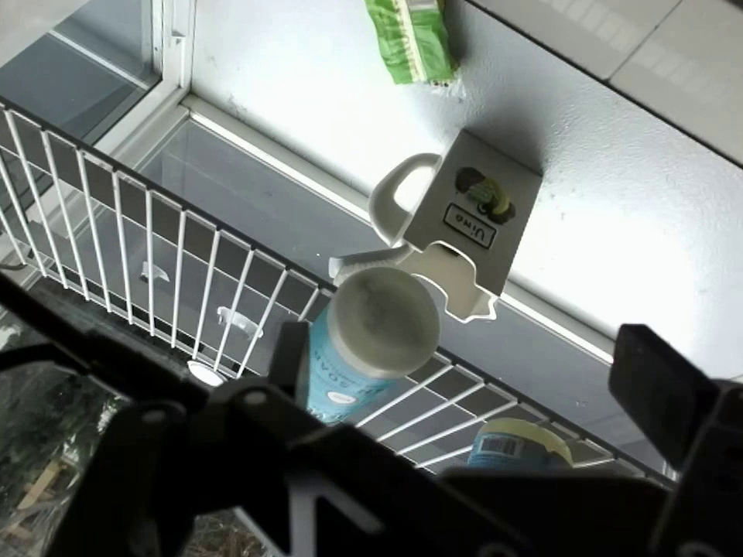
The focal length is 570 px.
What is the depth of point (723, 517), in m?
0.077
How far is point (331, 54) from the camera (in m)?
0.657
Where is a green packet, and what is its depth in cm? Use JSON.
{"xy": [410, 29], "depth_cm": 58.1}
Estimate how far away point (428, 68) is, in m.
0.601
